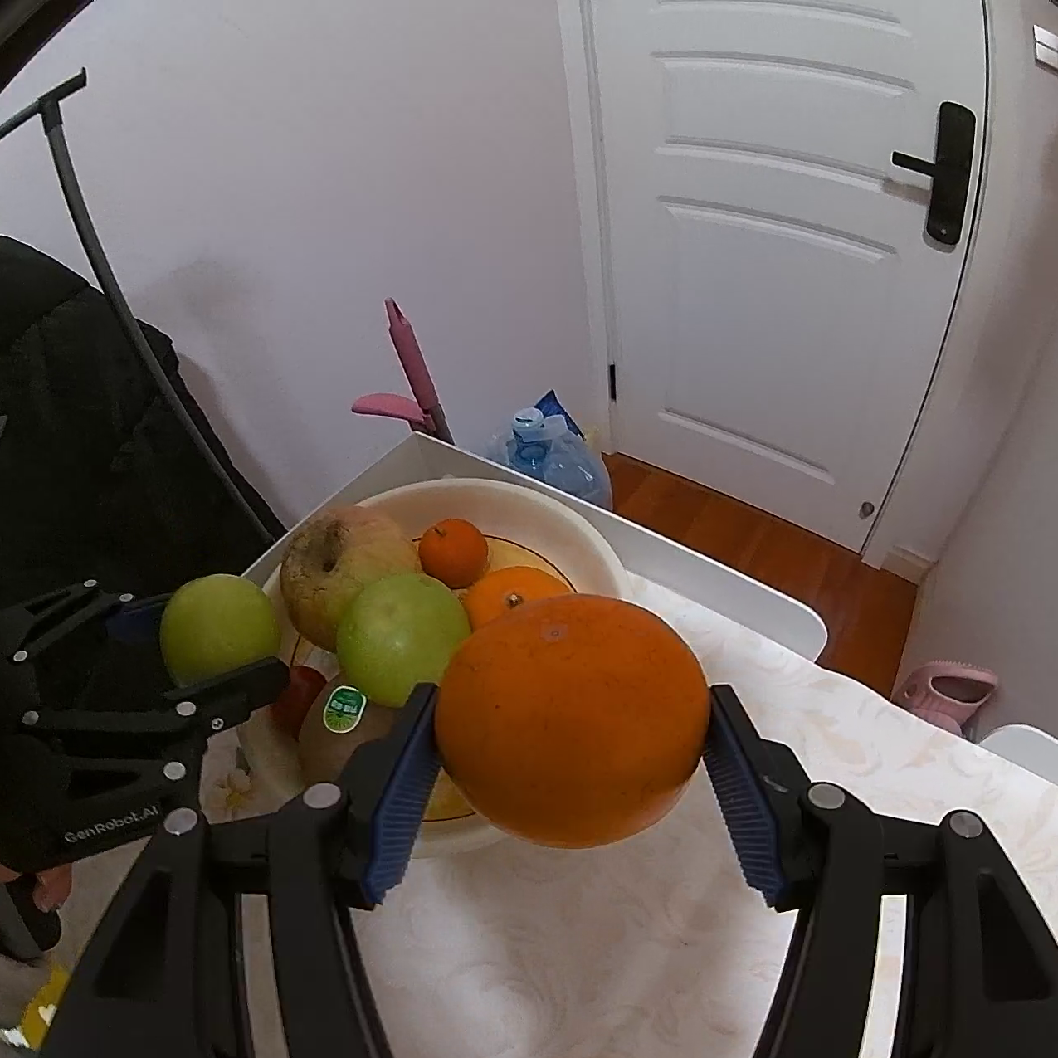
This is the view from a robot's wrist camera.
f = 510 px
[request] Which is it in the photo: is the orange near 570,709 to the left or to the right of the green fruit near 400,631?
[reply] right
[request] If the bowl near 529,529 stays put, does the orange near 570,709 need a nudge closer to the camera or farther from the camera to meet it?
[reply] farther
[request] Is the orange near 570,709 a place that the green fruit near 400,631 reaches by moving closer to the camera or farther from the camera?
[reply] closer
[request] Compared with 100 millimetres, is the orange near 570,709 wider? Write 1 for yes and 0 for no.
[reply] 0
